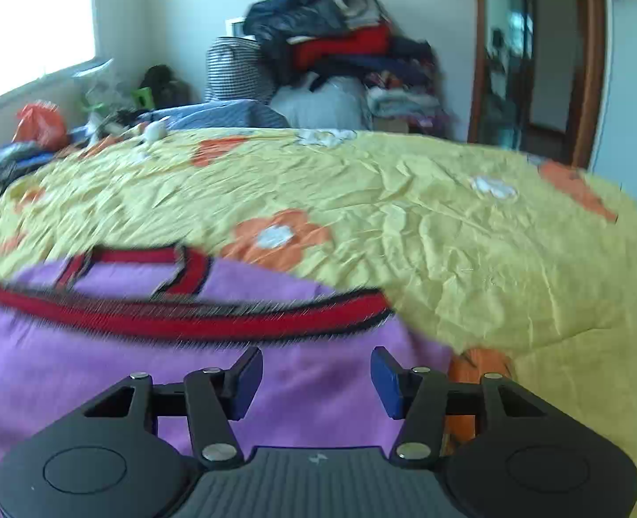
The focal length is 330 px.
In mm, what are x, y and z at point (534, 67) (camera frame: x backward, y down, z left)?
(-2560, -2111, -2315)

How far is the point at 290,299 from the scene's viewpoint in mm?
223

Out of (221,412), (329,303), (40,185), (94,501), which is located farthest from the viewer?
(40,185)

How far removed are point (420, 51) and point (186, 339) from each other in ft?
6.736

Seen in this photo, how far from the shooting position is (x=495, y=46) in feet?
8.976

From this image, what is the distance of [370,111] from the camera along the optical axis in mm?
1737

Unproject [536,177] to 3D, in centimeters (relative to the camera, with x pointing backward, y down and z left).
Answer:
(-39.3, -12.3, -31.4)

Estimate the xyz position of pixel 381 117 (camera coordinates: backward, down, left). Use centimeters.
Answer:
(-175.5, -81.6, -35.7)

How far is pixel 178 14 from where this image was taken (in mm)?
2055

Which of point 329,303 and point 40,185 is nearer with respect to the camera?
point 329,303

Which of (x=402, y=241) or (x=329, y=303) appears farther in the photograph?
(x=402, y=241)

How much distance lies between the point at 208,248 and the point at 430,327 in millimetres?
200

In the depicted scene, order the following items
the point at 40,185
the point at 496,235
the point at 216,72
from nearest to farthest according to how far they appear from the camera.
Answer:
the point at 496,235 < the point at 40,185 < the point at 216,72

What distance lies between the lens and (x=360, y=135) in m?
0.537

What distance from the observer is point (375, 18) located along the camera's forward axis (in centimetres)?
145.3

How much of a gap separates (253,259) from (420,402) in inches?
8.40

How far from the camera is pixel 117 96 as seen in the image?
190.9 cm

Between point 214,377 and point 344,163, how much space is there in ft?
1.265

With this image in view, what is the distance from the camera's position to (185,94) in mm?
2428

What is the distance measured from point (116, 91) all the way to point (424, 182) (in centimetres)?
252.7

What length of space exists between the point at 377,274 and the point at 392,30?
2.144m

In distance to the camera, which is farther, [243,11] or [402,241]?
[243,11]

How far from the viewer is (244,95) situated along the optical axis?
5.529ft
